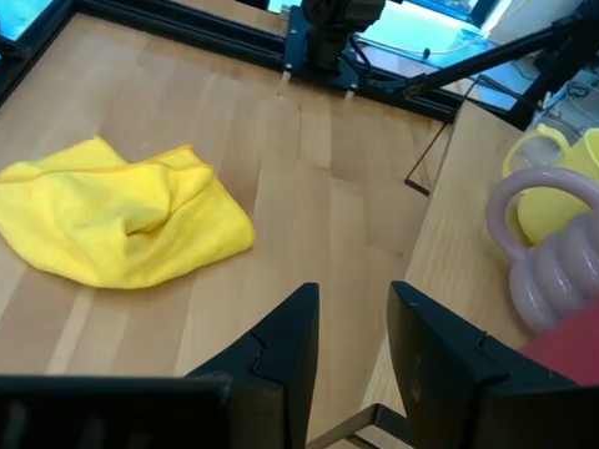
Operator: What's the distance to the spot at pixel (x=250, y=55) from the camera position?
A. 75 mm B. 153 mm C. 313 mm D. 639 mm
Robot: D.
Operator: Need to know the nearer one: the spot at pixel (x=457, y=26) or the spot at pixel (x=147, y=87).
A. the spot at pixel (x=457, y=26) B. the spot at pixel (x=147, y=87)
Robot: B.
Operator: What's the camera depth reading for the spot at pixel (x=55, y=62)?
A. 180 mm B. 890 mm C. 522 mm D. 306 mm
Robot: C.
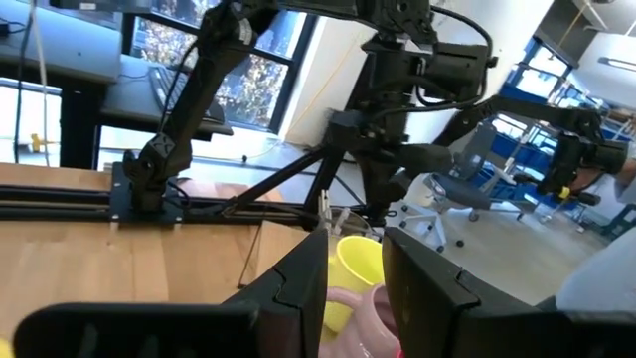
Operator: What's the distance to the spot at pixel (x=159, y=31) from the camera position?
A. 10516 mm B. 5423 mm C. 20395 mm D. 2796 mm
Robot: D.
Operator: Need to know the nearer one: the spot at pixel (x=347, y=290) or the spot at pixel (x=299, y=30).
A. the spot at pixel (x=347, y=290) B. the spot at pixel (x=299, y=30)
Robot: A.
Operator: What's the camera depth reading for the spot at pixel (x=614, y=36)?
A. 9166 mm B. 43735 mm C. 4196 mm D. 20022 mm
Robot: C.
